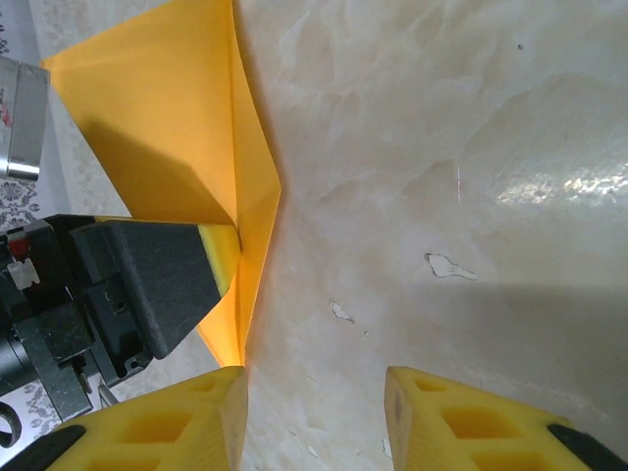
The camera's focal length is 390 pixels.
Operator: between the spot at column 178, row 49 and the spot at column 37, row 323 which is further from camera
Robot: The spot at column 178, row 49.
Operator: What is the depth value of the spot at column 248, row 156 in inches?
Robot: 7.1 in.
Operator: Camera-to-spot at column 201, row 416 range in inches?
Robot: 2.6 in.
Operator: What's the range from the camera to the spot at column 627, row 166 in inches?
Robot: 3.1 in.
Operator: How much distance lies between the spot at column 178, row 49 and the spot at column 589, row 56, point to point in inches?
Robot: 6.9 in.
